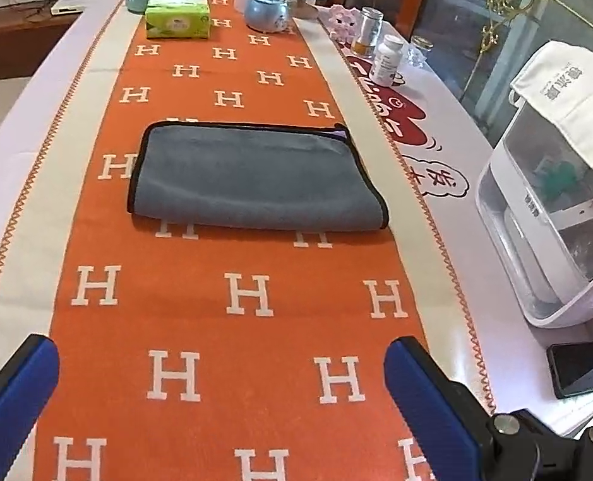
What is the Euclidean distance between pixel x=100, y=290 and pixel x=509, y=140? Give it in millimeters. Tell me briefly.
About 533 millimetres apart.
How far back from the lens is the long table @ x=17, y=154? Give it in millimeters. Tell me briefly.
The camera is 417 millimetres from the long table @ x=17, y=154.
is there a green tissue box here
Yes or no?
Yes
